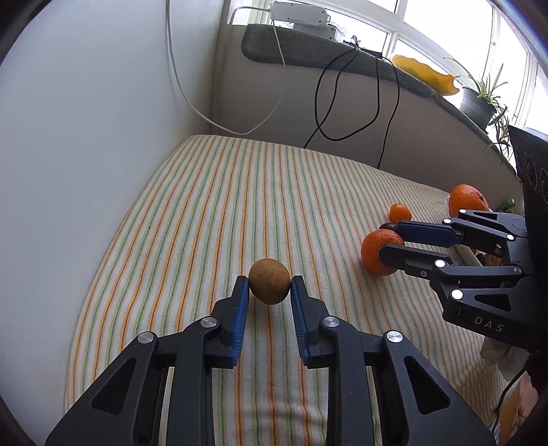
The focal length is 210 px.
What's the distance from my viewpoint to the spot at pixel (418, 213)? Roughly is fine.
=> approx. 0.25 metres
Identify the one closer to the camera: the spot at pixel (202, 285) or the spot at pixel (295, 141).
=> the spot at pixel (202, 285)
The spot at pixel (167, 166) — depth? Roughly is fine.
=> approx. 0.21 metres
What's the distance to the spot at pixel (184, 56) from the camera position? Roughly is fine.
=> approx. 0.18 metres
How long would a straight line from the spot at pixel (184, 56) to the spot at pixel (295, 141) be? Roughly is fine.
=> approx. 0.29 metres
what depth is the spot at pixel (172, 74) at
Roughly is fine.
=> approx. 0.18 metres
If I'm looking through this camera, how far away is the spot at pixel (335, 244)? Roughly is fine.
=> approx. 0.18 metres
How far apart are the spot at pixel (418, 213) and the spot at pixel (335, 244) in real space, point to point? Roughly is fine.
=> approx. 0.17 metres
